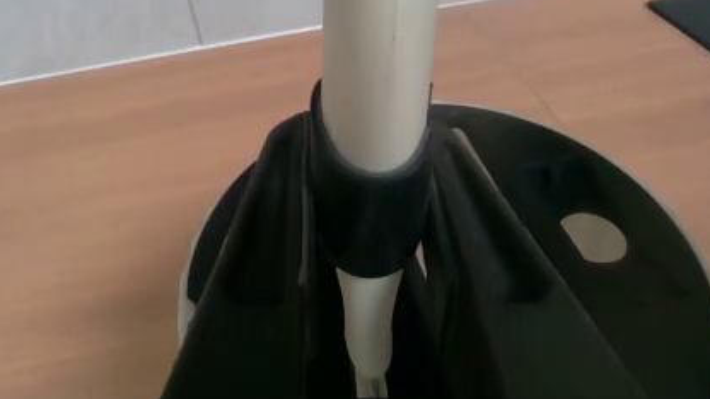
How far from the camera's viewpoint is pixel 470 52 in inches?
23.06

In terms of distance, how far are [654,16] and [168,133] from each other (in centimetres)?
55.2

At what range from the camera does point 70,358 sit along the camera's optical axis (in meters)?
0.34

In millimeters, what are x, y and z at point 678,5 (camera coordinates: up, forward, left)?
(221, 633, -367)

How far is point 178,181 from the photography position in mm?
445

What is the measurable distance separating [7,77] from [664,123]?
669 mm

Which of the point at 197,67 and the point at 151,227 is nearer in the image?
the point at 151,227

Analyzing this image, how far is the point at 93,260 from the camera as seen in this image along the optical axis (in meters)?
0.39

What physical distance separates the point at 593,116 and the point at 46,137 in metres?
0.50

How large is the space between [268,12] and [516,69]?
0.27 meters

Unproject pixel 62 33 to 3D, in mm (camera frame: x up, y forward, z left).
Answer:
(181, 572, 320)

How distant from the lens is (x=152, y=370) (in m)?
0.33

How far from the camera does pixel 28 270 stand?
383 mm

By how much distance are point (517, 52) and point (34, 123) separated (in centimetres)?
49.2

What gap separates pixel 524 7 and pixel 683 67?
0.618 ft

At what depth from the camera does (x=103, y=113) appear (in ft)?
1.69

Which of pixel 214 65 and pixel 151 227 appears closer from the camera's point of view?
pixel 151 227

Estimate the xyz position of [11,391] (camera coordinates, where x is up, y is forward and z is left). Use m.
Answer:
(-0.114, 0.320, 0.203)

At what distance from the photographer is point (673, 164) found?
0.46m

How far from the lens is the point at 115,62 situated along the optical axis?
59.0 centimetres
